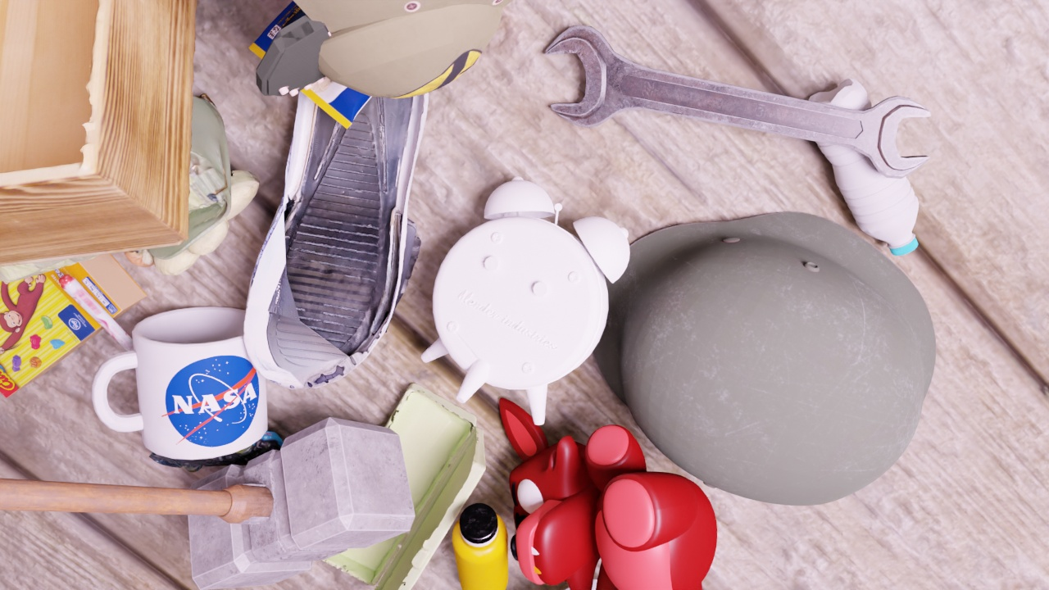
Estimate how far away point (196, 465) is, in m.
0.608
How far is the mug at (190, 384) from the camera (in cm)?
57.2
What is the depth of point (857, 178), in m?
0.532
